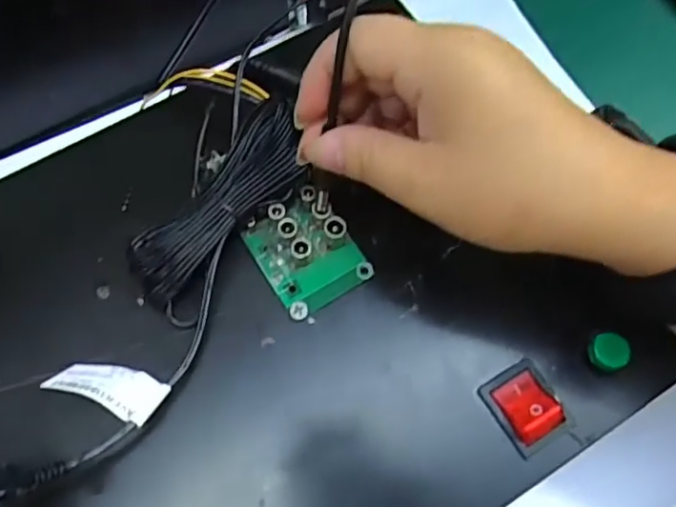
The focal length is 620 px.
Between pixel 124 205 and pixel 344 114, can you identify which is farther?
pixel 124 205

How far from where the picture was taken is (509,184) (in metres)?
0.191

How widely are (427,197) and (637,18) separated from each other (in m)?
0.310

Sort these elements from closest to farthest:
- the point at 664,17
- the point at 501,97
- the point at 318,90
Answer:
the point at 501,97 → the point at 318,90 → the point at 664,17

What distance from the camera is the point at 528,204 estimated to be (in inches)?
7.50

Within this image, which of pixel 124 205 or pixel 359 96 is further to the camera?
pixel 124 205

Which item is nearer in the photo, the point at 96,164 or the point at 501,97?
the point at 501,97

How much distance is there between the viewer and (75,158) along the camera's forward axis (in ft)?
0.908

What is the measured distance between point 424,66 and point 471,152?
31 mm

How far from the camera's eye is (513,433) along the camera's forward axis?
0.240 metres

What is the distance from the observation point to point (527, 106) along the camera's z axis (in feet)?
0.610

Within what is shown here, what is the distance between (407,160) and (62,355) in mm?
158

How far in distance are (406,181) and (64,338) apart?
153 millimetres

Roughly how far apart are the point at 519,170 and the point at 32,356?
19.9cm

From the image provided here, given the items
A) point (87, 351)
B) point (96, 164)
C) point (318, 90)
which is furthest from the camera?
point (96, 164)

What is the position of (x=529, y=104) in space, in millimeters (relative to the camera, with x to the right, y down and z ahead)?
(57, -45, 187)

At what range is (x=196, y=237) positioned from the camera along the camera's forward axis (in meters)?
0.245

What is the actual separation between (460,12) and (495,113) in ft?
0.798

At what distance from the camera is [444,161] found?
0.199 meters

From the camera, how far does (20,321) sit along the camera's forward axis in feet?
0.822

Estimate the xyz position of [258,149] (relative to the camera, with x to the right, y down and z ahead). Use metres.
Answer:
(-0.032, -0.042, 0.249)

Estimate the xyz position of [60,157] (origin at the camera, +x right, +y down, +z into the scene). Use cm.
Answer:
(-12.7, -4.4, 27.7)

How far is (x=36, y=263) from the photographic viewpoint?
261 millimetres
